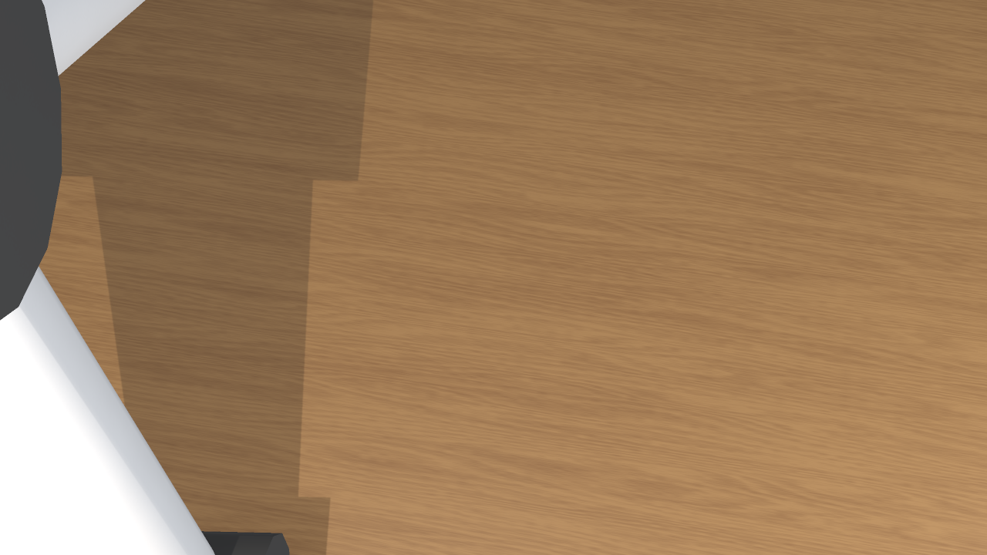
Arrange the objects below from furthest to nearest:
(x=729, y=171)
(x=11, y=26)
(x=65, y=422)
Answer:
1. (x=729, y=171)
2. (x=65, y=422)
3. (x=11, y=26)

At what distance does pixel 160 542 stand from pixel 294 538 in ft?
0.959

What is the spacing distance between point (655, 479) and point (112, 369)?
37.8cm

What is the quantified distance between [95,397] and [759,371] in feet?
1.656

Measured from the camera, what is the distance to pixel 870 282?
2.558ft

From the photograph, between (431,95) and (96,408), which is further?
(431,95)

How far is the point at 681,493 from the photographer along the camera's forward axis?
2.380ft

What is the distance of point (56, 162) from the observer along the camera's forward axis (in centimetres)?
28.8

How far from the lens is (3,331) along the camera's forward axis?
11.74 inches

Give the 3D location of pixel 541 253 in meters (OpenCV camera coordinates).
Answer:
(0.034, -0.017, 0.791)

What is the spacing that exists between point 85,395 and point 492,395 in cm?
42.4

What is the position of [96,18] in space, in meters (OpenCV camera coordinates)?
(-0.127, -0.083, 0.352)

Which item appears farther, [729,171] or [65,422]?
[729,171]

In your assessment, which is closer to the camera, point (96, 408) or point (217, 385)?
point (96, 408)

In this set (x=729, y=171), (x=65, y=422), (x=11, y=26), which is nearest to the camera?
(x=11, y=26)

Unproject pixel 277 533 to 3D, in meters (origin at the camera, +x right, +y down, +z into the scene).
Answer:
(-0.112, 0.133, 0.574)

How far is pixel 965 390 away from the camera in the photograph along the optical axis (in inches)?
29.49

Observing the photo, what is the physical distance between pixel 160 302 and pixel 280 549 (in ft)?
0.889

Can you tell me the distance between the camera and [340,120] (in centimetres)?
83.5

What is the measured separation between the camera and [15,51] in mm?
263

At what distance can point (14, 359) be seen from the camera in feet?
1.005

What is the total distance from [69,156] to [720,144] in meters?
0.486

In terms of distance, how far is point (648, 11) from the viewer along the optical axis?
0.868 m
